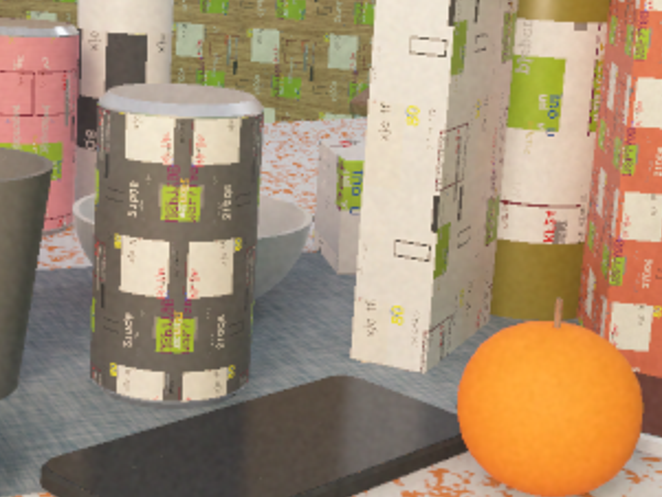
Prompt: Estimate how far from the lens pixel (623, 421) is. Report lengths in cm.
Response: 47.2

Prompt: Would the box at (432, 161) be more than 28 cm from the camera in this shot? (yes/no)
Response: Yes

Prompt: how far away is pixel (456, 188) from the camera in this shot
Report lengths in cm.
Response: 61.0

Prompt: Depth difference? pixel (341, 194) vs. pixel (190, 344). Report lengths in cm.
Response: 21.3

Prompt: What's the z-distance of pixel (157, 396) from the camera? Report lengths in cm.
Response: 54.2

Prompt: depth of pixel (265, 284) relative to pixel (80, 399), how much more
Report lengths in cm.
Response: 11.3

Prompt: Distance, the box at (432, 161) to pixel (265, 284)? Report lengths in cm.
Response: 12.0

